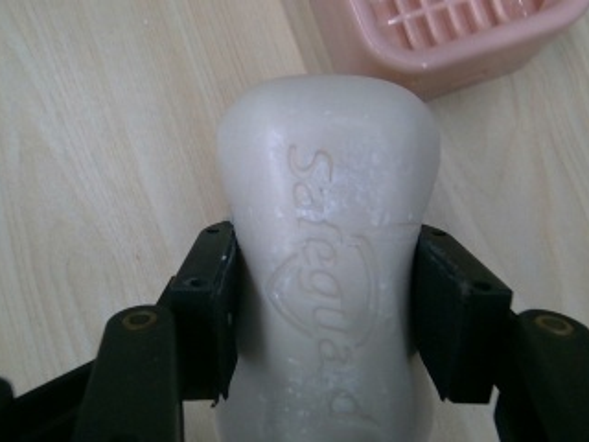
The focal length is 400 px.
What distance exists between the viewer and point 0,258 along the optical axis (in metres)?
0.151

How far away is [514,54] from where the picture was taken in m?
0.143

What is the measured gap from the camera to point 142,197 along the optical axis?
155 millimetres

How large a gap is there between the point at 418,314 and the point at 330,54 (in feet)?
0.377

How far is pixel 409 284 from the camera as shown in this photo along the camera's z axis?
0.272 feet

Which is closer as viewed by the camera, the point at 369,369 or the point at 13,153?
the point at 369,369

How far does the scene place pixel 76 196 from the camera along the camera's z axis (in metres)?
0.153

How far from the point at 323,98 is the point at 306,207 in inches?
0.81

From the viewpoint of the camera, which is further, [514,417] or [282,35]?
[282,35]

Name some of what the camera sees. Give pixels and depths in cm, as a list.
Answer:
- white soap bar (330, 240): 7.4 cm

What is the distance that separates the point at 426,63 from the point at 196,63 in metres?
0.088

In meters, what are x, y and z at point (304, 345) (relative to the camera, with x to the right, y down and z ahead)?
(0.002, 0.023, 0.074)

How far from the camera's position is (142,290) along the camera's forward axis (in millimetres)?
153

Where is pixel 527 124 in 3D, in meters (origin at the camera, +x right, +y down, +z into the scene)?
(0.094, -0.039, 0.164)

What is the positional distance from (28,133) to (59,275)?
0.057 meters

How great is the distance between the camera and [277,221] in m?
0.074

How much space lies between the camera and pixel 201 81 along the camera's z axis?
0.158 m
